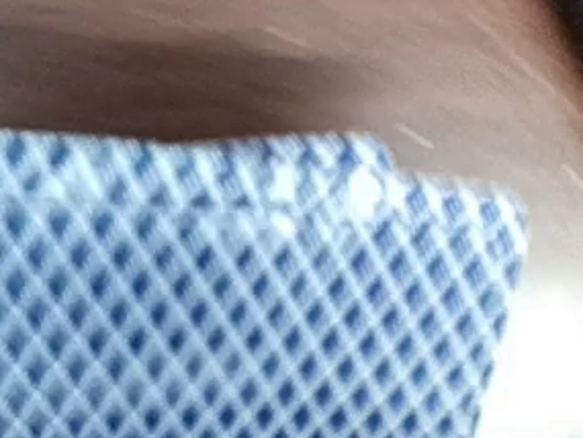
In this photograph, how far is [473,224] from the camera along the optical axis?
70mm

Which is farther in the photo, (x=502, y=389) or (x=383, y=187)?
(x=502, y=389)

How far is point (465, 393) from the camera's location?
73mm

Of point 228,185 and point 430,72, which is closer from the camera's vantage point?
point 228,185

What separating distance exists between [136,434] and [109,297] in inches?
0.56

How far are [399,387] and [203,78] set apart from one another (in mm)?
47

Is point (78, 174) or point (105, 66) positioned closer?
point (78, 174)

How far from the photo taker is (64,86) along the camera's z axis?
0.09m

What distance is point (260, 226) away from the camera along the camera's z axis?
0.06 m

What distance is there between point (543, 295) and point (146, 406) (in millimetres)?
72

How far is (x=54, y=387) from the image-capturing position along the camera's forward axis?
6.0 centimetres

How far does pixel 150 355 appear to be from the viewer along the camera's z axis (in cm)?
6.2

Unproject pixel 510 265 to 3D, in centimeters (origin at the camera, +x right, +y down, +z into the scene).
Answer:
(2.4, 0.5, 7.2)

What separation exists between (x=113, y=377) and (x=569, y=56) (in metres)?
0.08

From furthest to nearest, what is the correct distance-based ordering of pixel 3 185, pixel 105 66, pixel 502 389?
1. pixel 502 389
2. pixel 105 66
3. pixel 3 185

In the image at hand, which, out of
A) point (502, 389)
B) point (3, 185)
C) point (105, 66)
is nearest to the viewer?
point (3, 185)

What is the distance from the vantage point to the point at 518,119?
0.10 meters

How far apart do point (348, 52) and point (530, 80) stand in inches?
1.18

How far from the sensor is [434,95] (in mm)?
98

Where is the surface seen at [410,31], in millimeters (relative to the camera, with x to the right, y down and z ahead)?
(17, -26, 95)

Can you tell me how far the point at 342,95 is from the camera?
95mm

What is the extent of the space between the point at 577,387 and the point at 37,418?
0.09 metres

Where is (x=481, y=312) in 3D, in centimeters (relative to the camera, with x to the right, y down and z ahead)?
(2.0, 1.0, 7.2)
